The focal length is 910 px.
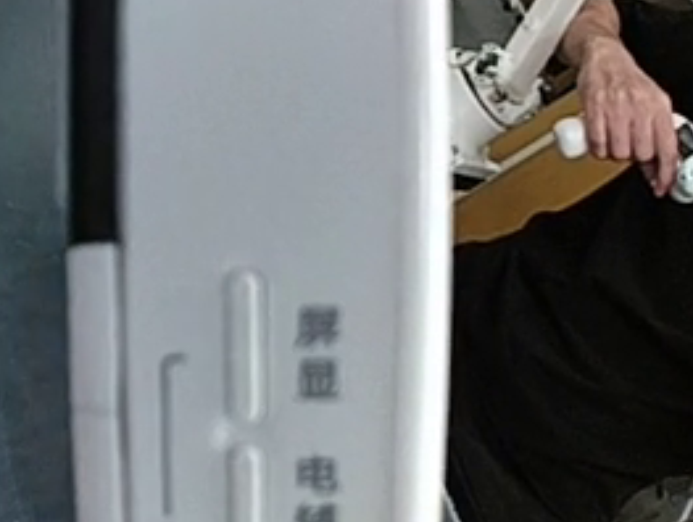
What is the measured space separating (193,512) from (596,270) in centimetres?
88.5

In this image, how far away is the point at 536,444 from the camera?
35.37 inches

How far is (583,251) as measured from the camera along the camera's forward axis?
923mm

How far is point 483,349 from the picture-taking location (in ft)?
3.004

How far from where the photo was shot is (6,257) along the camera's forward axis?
42.6cm

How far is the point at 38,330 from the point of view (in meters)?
0.420

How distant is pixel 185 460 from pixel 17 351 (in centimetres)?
37.4

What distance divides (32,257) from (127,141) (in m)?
0.412

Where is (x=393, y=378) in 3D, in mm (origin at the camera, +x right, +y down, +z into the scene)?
(3, 7, 58)

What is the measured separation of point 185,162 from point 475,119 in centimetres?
92.6

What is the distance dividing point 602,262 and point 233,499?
34.86 inches

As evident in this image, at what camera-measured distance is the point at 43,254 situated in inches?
17.61

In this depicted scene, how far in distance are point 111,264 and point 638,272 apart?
34.64 inches

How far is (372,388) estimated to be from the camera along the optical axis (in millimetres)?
58

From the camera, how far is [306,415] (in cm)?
5.7

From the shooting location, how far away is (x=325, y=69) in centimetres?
5.6

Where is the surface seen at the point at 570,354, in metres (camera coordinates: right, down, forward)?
(0.226, 0.094, 0.892)

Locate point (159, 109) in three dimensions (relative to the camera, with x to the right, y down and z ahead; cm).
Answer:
(-1.2, -0.9, 5.5)
